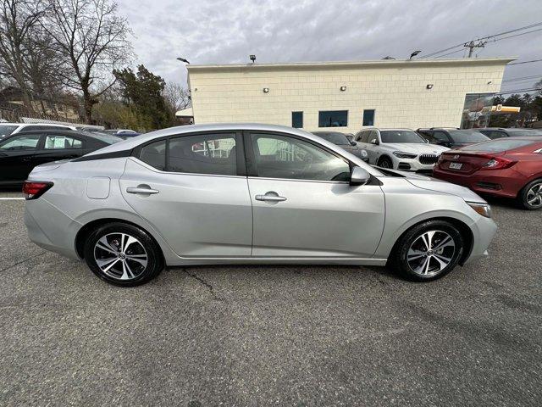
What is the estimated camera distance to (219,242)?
237cm

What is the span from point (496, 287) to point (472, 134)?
9385mm

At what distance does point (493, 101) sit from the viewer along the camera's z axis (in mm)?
17109

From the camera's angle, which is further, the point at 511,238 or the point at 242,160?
the point at 511,238

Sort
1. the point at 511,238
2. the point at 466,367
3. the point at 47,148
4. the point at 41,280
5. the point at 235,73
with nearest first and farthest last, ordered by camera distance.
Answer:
1. the point at 466,367
2. the point at 41,280
3. the point at 511,238
4. the point at 47,148
5. the point at 235,73

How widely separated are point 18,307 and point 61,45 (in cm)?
2968

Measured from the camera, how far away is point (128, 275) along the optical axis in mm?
2469

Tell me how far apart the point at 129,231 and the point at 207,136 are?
3.81 ft

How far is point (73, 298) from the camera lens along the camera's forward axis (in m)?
2.32

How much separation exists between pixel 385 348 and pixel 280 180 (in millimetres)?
1549

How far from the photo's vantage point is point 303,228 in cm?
230

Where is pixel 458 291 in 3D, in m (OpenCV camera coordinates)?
(1.85, 0.86, 2.43)

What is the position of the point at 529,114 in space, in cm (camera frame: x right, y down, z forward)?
(4941, -1706, 4719)

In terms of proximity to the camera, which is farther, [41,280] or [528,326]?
[41,280]

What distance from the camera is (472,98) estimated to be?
1633 centimetres

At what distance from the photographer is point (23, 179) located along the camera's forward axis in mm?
5434

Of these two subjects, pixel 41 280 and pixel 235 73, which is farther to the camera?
pixel 235 73

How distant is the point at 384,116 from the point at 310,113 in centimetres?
512

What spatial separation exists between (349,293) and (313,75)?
640 inches

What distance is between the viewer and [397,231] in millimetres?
2371

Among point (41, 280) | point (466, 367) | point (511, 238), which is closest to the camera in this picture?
point (466, 367)

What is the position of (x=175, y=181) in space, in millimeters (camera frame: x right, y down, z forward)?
(-864, -204, 2242)

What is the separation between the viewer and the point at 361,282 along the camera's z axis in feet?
8.34
